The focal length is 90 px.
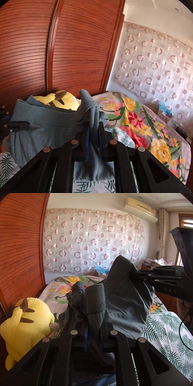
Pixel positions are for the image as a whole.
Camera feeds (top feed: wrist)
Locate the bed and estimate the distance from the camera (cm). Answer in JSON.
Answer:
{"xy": [146, 126], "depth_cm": 81.7}

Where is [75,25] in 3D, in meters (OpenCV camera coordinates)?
(-0.158, -0.558, 0.543)

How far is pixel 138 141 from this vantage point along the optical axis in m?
0.639

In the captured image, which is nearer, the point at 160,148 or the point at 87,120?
the point at 87,120

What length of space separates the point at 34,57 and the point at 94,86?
747 mm

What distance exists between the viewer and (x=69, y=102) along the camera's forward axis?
54.6 cm

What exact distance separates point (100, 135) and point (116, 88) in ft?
6.857

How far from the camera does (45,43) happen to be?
20.07 inches

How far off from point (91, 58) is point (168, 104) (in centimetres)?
157.6

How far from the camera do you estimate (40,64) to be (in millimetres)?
564

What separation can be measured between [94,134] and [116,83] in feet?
6.768

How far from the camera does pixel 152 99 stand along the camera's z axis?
1560 mm

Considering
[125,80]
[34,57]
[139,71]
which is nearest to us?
[34,57]

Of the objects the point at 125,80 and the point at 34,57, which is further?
the point at 125,80

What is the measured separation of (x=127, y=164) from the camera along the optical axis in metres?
0.049

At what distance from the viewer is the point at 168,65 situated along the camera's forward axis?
119.9 centimetres

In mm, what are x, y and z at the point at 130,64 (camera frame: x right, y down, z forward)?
(710, -679, 1727)

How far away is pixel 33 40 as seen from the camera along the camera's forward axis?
42.3 centimetres
